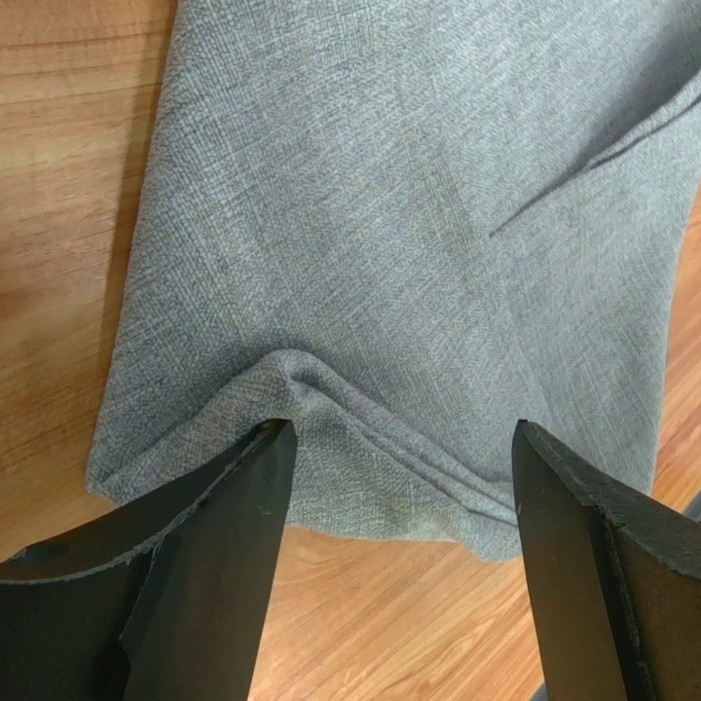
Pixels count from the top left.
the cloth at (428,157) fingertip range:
8cm
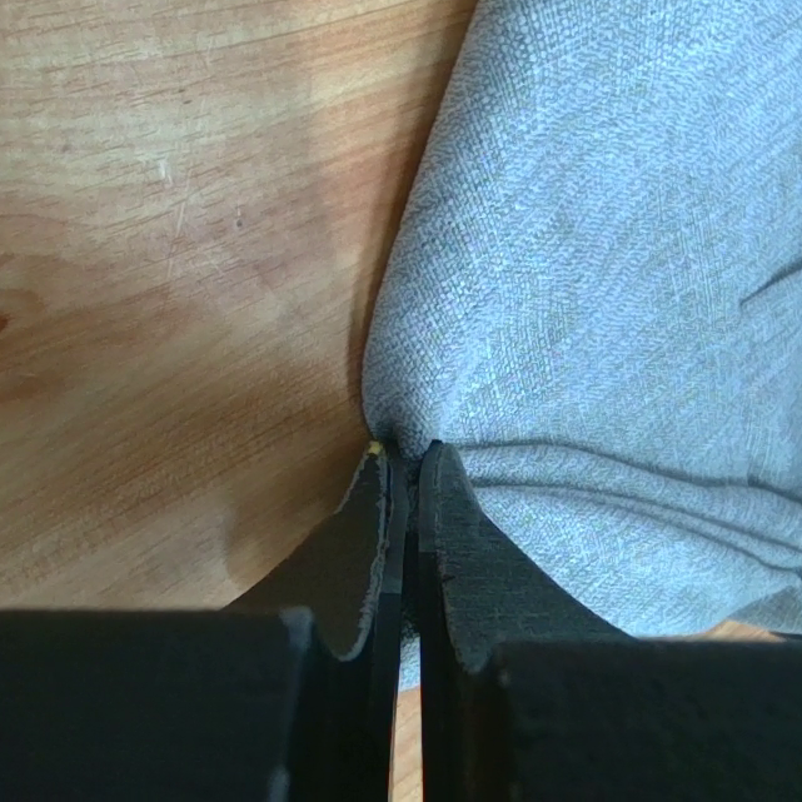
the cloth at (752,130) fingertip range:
11cm
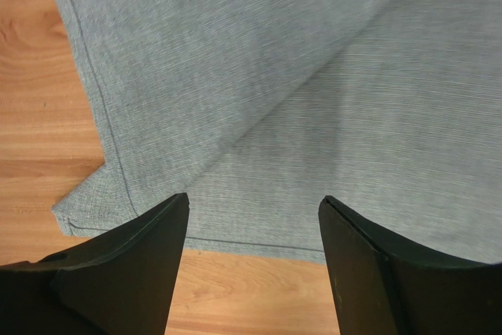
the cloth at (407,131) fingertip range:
10cm
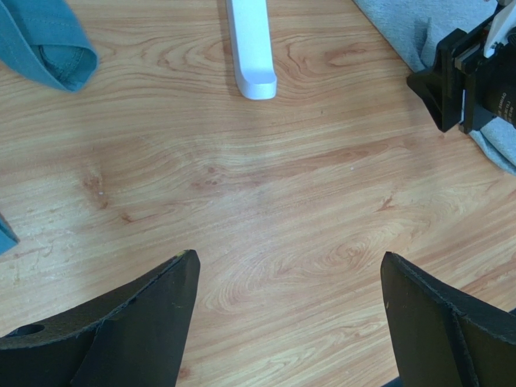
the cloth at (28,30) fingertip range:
24cm
